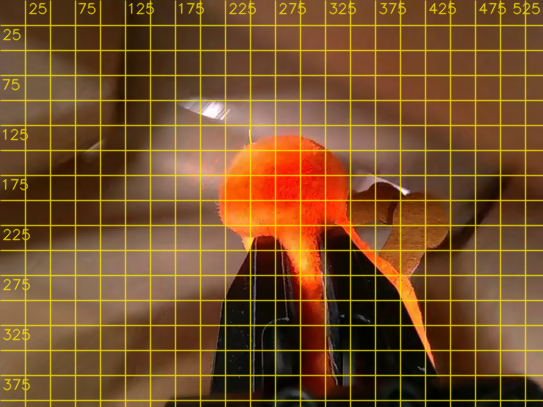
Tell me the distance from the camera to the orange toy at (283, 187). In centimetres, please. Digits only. 9.3
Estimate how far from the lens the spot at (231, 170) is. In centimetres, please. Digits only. 10.6
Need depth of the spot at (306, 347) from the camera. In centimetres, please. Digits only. 7.5
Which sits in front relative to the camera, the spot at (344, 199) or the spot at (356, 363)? spot at (356, 363)
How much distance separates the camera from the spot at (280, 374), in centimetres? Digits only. 5.9
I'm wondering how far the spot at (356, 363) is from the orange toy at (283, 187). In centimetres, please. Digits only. 4.7
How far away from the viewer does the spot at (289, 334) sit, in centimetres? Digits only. 6.4
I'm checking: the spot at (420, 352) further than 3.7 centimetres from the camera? Yes
